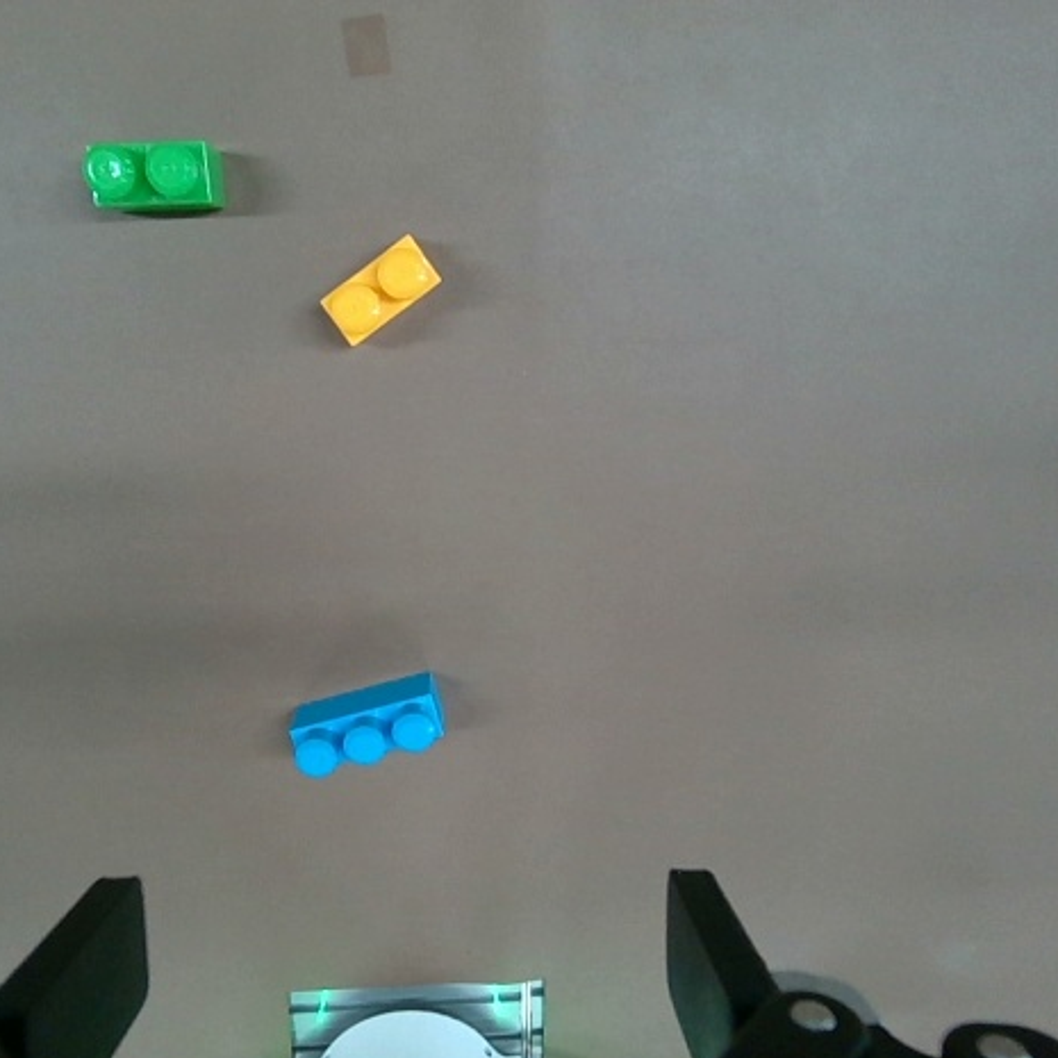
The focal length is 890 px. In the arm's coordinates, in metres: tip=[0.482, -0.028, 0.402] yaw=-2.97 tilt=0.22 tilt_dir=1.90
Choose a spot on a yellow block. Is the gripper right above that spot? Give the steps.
Yellow block: pixel (401, 274)
Spot straight below the gripper: (426, 460)
Gap right in the picture ~ -0.009 m
Gap up in the picture ~ 0.112 m
Picture right, in the arm's axes = (cos(yaw), sin(yaw)) = (cos(-2.97), sin(-2.97)) = (-0.985, -0.171)
Picture up, in the arm's axes = (-sin(yaw), cos(yaw)) = (0.171, -0.985)
Move = gap right * picture right + gap up * picture up = -0.009 * (-0.985, -0.171) + 0.112 * (0.171, -0.985) = (0.028, -0.109) m
Target = tip + move = (0.482, -0.028) + (0.028, -0.109) = (0.510, -0.137) m
Length of the move = sqrt(0.028**2 + (-0.109)**2) = 0.113 m
Lined up (within 0.02 m)? 0.113 >= 0.02, so no
